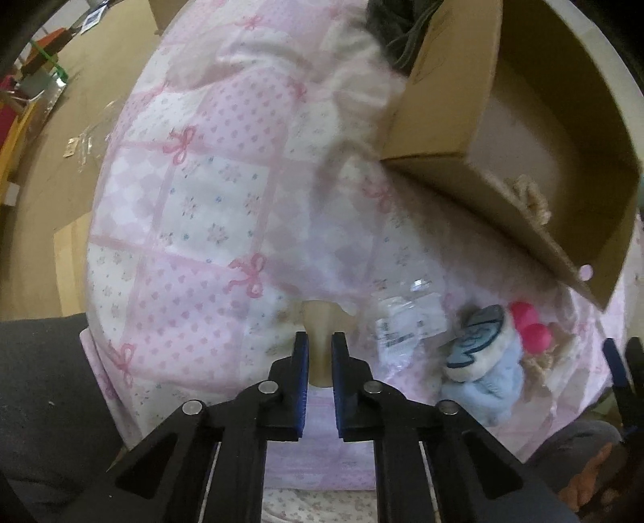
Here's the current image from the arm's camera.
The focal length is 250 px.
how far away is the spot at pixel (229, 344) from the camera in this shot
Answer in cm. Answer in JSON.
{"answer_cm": 11.8}
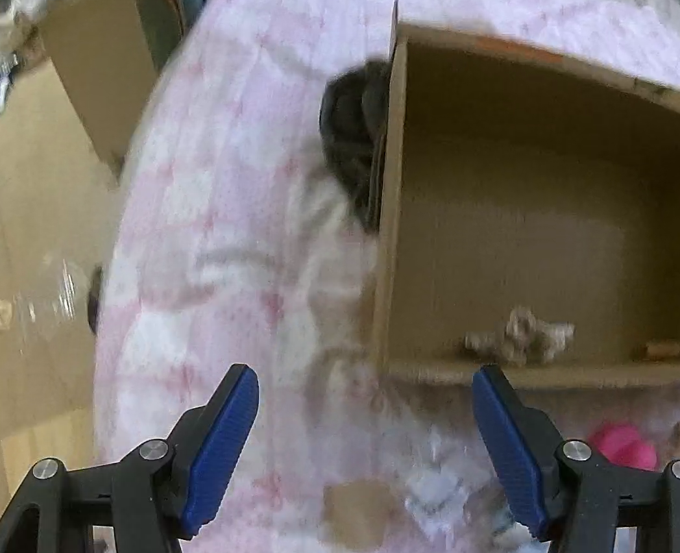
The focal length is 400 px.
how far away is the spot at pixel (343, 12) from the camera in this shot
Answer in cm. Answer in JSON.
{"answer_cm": 47.8}
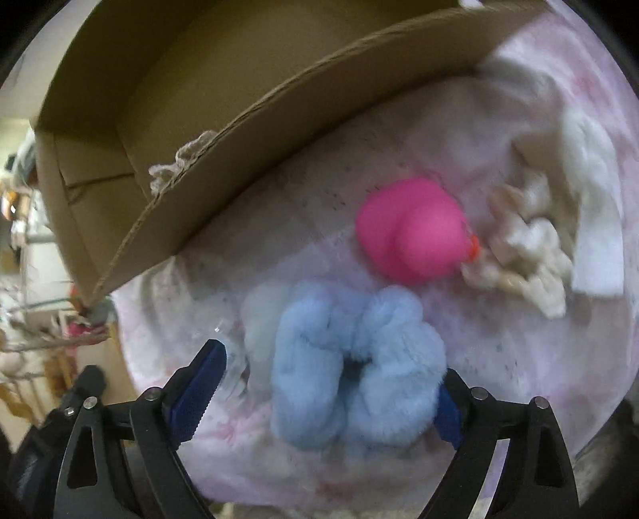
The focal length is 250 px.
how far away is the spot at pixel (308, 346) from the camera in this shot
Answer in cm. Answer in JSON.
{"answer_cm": 9.0}
